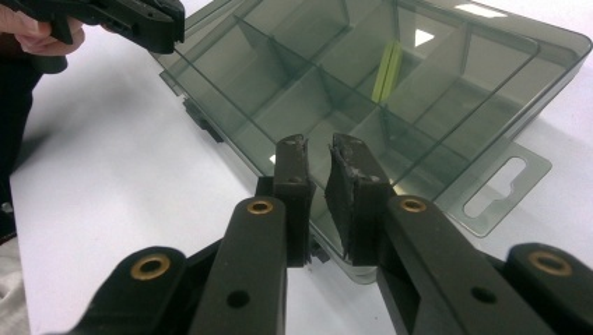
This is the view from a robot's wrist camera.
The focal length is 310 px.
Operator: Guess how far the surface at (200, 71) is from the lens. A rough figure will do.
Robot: 9 inches
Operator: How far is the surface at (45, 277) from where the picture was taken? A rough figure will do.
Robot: 9 inches
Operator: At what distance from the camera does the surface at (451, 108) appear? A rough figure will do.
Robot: 7 inches
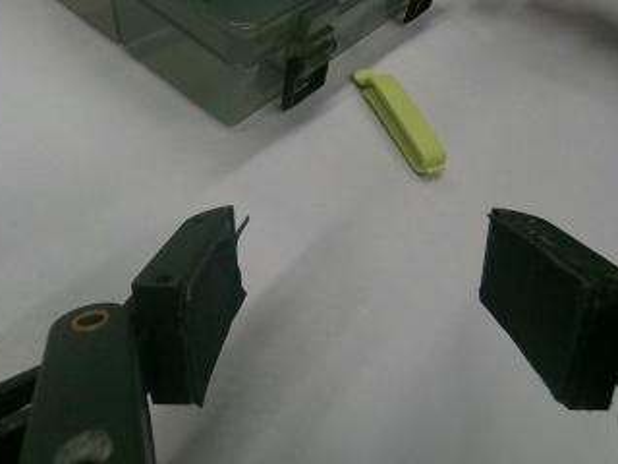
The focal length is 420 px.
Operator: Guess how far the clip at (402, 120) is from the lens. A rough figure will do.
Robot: 7 inches
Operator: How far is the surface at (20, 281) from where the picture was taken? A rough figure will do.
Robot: 5 inches
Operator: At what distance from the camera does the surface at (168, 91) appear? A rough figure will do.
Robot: 7 inches
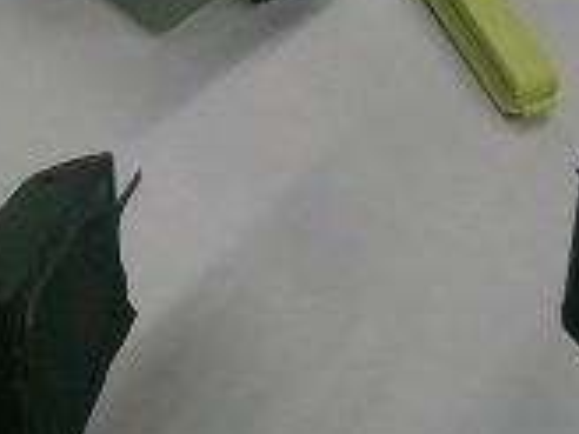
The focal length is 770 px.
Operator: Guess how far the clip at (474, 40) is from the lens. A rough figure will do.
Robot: 7 inches
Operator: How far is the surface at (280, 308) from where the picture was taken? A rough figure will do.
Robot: 6 inches
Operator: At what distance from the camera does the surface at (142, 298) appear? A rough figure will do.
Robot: 5 inches
